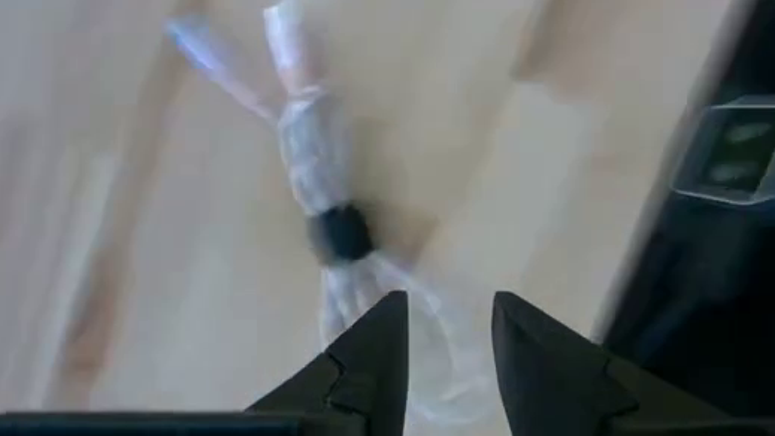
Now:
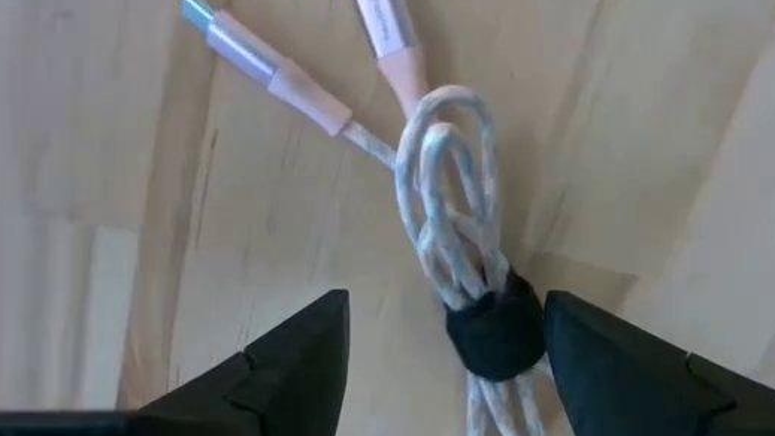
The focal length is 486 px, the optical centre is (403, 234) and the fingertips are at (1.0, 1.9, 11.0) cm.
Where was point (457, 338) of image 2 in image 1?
[313, 239]
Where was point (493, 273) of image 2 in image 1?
[339, 200]
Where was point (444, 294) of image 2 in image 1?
[306, 208]
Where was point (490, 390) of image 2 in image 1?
[335, 278]
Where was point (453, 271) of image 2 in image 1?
[313, 194]
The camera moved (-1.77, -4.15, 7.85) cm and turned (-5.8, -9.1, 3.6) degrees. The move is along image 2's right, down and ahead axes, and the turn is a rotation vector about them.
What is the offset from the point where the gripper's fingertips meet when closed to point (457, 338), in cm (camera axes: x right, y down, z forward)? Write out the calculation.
Same point in image 1: (313, 239)
Lens distortion: small
With the camera's turn undone = (313, 239) rotated by (5.8, 9.1, -3.6) degrees = (390, 193)
Disparity in y = 193 - 338 = -145 px
Pixels from centre = 193 - 234 = -41 px
Depth = (focal length * move down - pixels from centre * move ahead) / disparity = (486 * (-4.15) - (-41) * 7.85) / (-145) = (-2016.9 - (-321.85)) / (-145) = -1695.05 / (-145) = 11.7 cm
Right of the camera = (x - centre x) * depth / focal length = (457 - 403) * 11.7 / 486 = 1.3 cm
Down from the camera = (y - centre y) * depth / focal length = (338 - 234) * 11.7 / 486 = 2.5 cm
Offset = (right, down, depth) - fingertips = (1.3, 2.5, 11.7) - (1.0, 1.9, 11.0) = (0.3, 0.6, 0.7) cm
If I closed now, would that point be between the fingertips? yes
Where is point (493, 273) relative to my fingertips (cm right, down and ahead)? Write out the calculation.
Same point in image 1: (339, 200)
Lens distortion: small
With the camera's turn undone = (339, 200) rotated by (5.8, 9.1, -3.6) degrees = (413, 152)
Disparity in y = 152 - 273 = -121 px
Pixels from centre = 152 - 234 = -82 px
Depth = (focal length * move down - pixels from centre * move ahead) / disparity = (486 * (-4.15) - (-82) * 7.85) / (-121) = (-2016.9 - (-643.7)) / (-121) = -1373.2 / (-121) = 11.3 cm
Right of the camera = (x - centre x) * depth / focal length = (493 - 403) * 11.3 / 486 = 2.1 cm
Down from the camera = (y - centre y) * depth / focal length = (273 - 234) * 11.3 / 486 = 0.9 cm
Offset = (right, down, depth) - fingertips = (2.1, 0.9, 11.3) - (1.0, 1.9, 11.0) = (1.1, -1.0, 0.3) cm
If I closed now, would that point be between the fingertips? maybe
